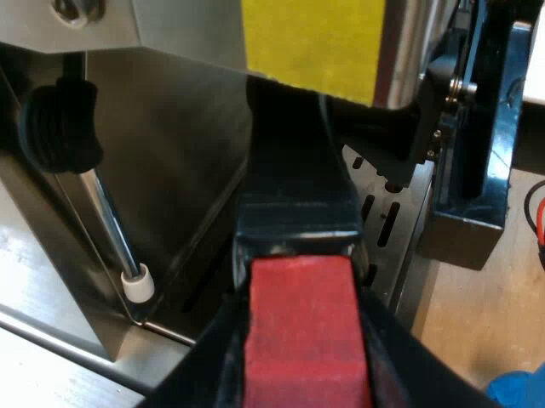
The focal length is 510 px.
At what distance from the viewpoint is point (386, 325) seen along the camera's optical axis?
0.096m

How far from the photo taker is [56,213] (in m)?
0.188

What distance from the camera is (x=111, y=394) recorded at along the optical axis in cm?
23.5

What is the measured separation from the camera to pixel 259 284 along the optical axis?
0.094 m

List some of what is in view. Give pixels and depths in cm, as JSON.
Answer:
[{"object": "portafilter", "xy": [294, 195], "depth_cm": 10.6}, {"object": "yellow tape", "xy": [311, 38], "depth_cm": 8.8}, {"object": "drip tray", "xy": [387, 204], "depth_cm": 30.7}, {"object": "steam wand", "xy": [111, 221], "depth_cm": 20.1}]

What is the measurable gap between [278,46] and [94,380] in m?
0.199

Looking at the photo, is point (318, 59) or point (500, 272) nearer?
point (318, 59)

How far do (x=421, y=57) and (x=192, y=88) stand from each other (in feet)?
0.557

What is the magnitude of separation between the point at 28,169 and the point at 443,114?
13.5cm

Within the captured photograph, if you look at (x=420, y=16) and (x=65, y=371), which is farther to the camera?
(x=65, y=371)

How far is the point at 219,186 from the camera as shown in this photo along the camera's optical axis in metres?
0.305

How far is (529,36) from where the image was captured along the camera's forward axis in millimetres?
171

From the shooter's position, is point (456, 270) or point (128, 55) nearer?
point (128, 55)

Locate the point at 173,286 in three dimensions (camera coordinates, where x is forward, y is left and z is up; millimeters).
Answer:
(267, 55, -36)

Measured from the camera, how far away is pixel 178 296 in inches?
10.34

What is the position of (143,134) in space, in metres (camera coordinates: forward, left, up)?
(0.212, 0.056, 0.034)

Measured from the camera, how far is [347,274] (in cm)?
9.6

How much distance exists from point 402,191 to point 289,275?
0.761ft
